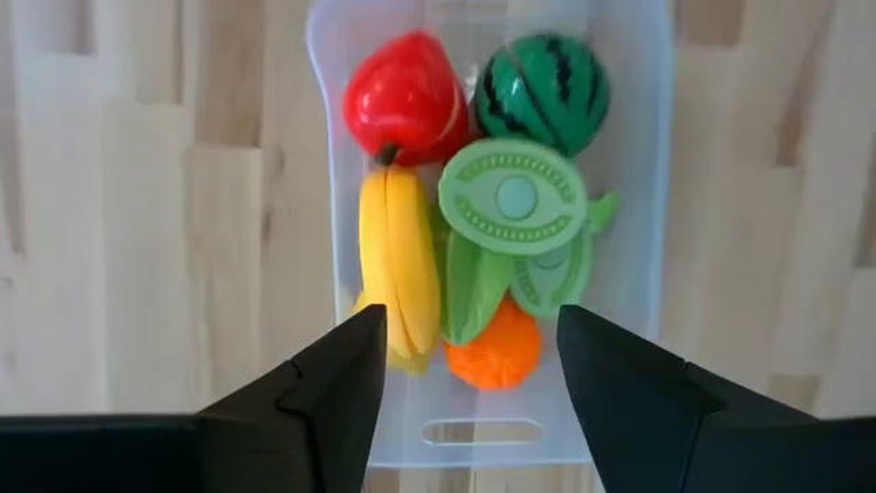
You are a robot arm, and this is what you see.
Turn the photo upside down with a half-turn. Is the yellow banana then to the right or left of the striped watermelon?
right
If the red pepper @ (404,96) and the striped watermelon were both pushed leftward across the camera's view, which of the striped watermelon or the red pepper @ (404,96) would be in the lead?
the red pepper
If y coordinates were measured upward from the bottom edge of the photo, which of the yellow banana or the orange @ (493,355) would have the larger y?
the yellow banana
